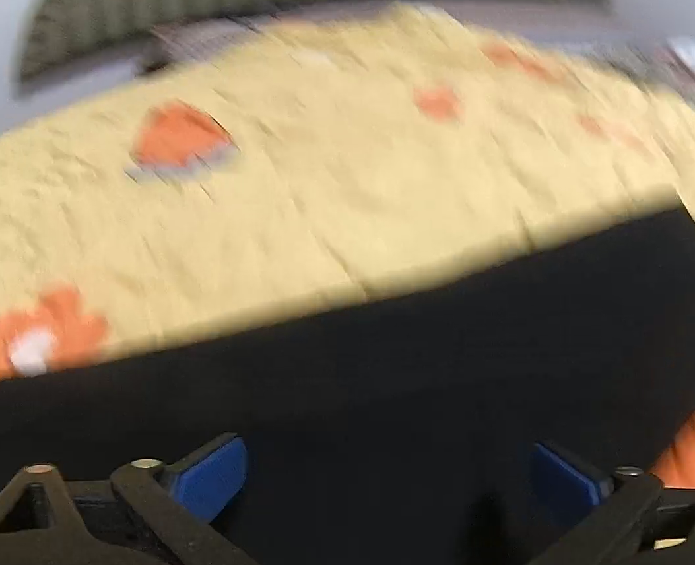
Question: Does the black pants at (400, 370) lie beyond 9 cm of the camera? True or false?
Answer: true

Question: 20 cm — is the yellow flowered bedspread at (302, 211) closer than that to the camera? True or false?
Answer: false

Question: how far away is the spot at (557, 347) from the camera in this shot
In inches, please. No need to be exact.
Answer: Its depth is about 8 in.

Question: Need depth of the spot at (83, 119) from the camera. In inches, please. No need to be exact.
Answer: It's roughly 20 in from the lens.

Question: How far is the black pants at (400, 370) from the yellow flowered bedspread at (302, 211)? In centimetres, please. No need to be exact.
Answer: Roughly 14 cm.

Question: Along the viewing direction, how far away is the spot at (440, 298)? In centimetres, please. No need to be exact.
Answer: Roughly 24 cm from the viewpoint.

